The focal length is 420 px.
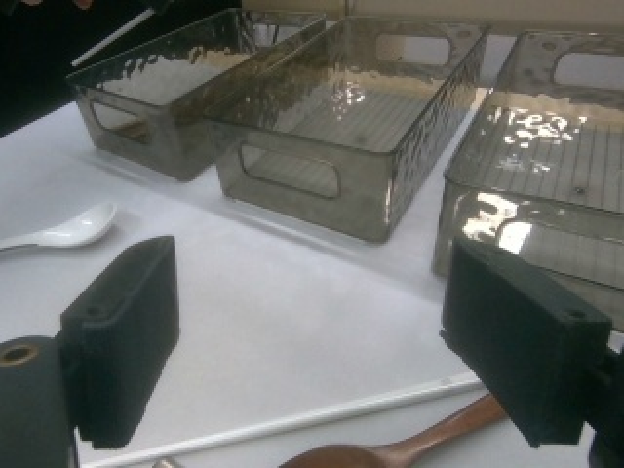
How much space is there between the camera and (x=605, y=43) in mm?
386

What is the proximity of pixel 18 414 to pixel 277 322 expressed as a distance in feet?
0.73

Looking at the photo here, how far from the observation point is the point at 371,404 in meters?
0.23

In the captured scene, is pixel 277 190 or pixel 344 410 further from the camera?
pixel 277 190

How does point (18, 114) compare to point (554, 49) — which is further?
point (18, 114)

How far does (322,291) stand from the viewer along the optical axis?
0.28 m

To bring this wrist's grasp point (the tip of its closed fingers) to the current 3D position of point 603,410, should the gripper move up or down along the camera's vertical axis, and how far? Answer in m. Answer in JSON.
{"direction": "down", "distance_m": 0.019}

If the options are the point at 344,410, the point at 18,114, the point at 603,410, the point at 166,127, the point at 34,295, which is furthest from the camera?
the point at 18,114

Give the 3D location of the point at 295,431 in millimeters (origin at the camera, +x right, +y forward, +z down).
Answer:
(-9, 217, 102)

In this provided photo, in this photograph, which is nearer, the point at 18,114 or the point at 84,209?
the point at 84,209

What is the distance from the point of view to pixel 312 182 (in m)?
0.36

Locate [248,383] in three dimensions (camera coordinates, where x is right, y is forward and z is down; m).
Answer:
(-0.036, 0.237, 0.085)

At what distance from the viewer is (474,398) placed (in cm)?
22.7

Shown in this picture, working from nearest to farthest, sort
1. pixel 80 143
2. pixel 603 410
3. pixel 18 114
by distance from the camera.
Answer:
1. pixel 603 410
2. pixel 80 143
3. pixel 18 114

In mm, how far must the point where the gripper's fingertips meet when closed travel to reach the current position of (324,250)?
200

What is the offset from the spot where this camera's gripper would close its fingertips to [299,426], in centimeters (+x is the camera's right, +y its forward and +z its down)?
(-0.5, 10.6, 9.1)

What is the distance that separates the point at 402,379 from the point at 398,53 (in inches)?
14.59

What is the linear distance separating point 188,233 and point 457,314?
0.27 metres

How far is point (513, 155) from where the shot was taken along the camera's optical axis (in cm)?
38.6

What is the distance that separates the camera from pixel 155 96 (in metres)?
0.49

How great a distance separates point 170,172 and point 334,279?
0.651ft

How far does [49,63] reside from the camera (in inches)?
22.72

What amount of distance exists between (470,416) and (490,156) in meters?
0.25

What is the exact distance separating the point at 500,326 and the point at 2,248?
0.38m

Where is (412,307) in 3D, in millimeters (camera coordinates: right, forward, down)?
(62, 272, 46)

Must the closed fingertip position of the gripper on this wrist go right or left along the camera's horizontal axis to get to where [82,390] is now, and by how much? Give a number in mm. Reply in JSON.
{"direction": "left", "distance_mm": 35}

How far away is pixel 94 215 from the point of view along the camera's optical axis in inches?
13.53
